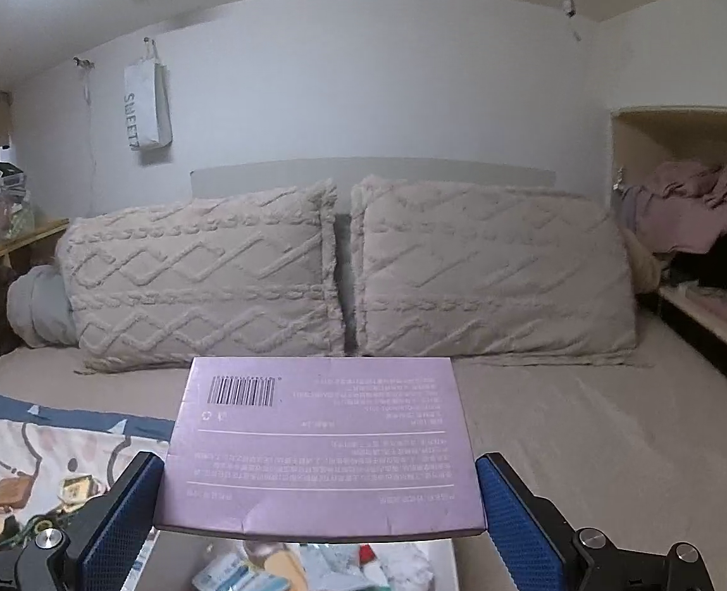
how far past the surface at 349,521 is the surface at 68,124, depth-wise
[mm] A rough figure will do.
Close to 942 mm.

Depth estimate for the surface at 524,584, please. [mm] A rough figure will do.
The camera is 68 mm from the surface at 524,584.

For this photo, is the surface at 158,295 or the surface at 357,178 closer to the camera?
The surface at 158,295 is nearer.

